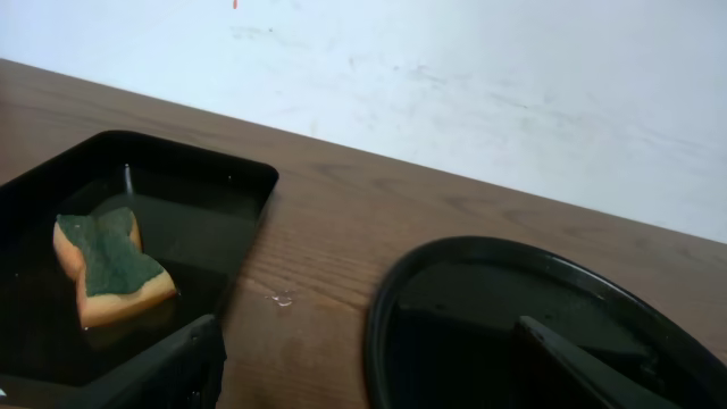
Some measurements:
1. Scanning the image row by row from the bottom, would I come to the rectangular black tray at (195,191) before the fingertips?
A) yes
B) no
B)
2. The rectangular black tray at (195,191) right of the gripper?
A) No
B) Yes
A)
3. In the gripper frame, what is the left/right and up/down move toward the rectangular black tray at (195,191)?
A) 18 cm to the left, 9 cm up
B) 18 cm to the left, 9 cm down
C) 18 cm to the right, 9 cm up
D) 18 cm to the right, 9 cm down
B)
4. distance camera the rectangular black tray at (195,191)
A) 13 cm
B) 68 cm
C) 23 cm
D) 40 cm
D)
